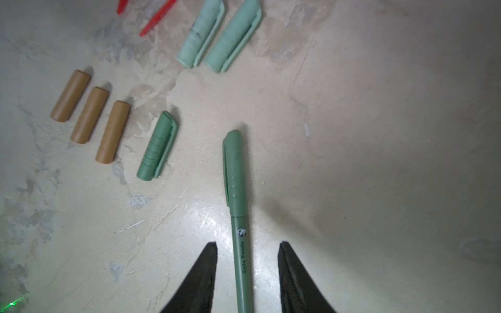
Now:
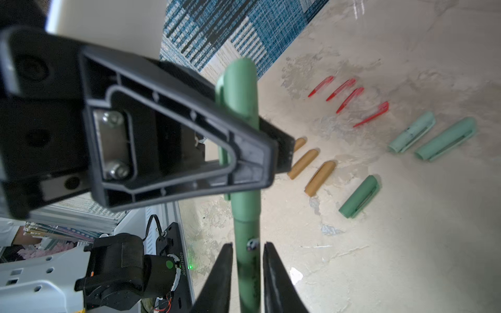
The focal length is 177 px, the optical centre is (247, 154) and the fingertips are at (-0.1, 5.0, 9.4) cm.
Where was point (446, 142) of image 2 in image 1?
[233, 39]
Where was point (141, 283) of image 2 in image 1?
out of view
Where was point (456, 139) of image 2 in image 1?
[243, 32]
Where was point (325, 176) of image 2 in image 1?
[120, 127]
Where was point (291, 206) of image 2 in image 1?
[94, 184]
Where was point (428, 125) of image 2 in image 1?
[216, 14]
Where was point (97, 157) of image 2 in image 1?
out of view
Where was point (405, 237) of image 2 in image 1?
[207, 182]
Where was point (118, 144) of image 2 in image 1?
out of view
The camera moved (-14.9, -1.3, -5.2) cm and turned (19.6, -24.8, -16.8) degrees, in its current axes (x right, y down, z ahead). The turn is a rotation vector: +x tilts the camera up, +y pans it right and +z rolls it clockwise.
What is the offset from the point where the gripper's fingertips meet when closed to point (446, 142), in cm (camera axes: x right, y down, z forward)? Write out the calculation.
Match in image 1: (233, 39)
Lens distortion: small
With the camera's turn undone = (233, 39) rotated by (-19.6, 24.8, 16.8) degrees = (333, 117)
Disparity in x = 333 − 446 = -113 px
Pixels from centre = 333 − 247 = 86 px
Depth = (focal length × move right − pixels from centre × move ahead) ÷ disparity = (177 × (-14.9) − 86 × (-5.2)) ÷ (-113) = (-2637.3 − (-447.2)) ÷ (-113) = -2190.1 ÷ (-113) = 19.4 cm
Right of the camera = (x − centre x) × depth ÷ focal length = (446 − 247) × 19.4 ÷ 177 = 21.8 cm
Down from the camera = (y − centre y) × depth ÷ focal length = (142 − 154) × 19.4 ÷ 177 = -1.3 cm
From the fingertips = (right, down, depth) − fingertips = (21.8, -1.3, 19.4) − (-0.1, 5.0, 9.4) = (21.9, -6.3, 10.0) cm
Between the fingers? no
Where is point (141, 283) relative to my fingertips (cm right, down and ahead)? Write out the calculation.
Match in image 1: out of view, so can't triangulate
Depth by eye ≈ 25.7 cm
Right of the camera ≈ -15.5 cm
Down from the camera ≈ 17.6 cm
From the fingertips = (right, down, depth) − fingertips = (-15.5, 17.6, 25.7) − (-0.1, 5.0, 9.4) = (-15.4, 12.6, 16.3) cm
Between the fingers? no
